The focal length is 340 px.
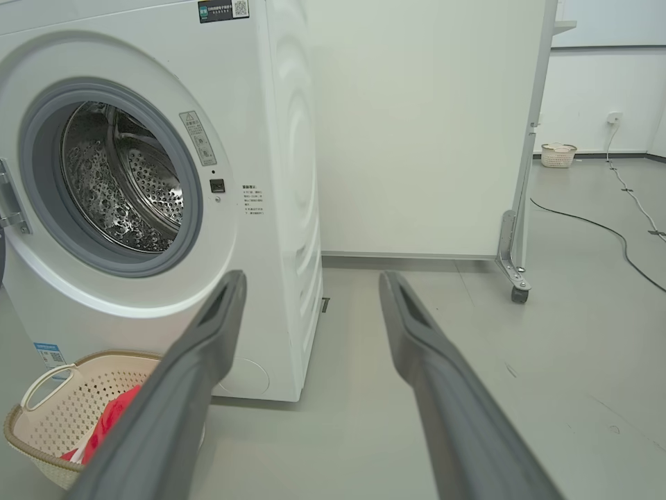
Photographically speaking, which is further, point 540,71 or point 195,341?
point 540,71

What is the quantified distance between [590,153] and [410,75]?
261.9 cm

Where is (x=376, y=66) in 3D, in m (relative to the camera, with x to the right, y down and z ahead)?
(0.115, -0.489, 0.914)

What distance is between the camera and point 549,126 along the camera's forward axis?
8.894 feet

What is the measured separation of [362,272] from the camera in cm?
118.2

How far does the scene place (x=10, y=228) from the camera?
0.536 meters

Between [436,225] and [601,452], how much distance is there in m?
0.674

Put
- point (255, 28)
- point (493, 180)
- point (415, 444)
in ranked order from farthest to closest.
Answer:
point (493, 180), point (415, 444), point (255, 28)

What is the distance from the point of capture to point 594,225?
1.547 meters

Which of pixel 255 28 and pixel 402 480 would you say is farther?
pixel 402 480

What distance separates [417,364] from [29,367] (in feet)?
3.459

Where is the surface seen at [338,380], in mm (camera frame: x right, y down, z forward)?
(12, 286, 750)

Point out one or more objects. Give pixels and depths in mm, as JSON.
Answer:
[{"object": "basket", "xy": [64, 403], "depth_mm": 560}]

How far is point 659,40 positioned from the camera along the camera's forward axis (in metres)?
2.379

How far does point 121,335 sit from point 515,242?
1.113 metres

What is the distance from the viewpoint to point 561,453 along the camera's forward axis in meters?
0.611

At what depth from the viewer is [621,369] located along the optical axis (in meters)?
0.793

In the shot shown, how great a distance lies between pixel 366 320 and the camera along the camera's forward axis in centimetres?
94.3
